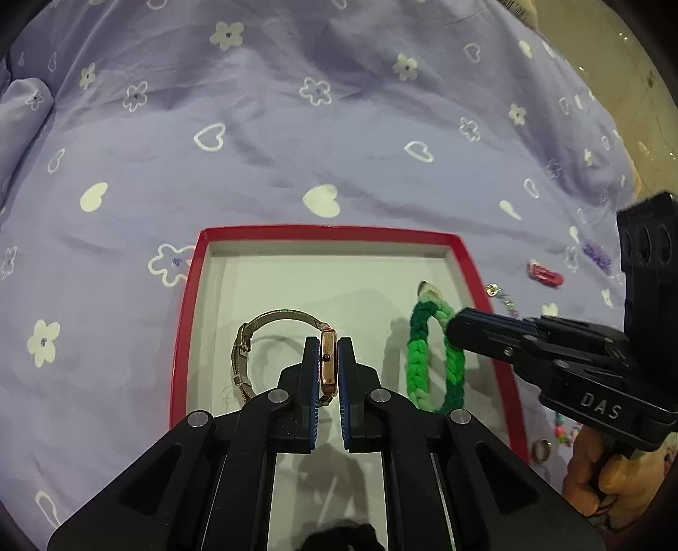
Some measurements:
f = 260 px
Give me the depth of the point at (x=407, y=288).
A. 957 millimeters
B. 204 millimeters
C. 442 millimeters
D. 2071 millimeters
B. 204 millimeters

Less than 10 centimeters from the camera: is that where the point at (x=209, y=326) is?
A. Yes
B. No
B. No

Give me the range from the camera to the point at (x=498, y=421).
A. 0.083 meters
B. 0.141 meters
B. 0.141 meters

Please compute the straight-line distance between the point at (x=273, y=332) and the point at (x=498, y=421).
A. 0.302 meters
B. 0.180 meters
B. 0.180 meters

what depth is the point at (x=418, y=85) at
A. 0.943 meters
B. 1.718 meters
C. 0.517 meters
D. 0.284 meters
D. 0.284 meters

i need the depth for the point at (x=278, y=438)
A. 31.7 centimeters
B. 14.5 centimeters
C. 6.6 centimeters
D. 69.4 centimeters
C. 6.6 centimeters

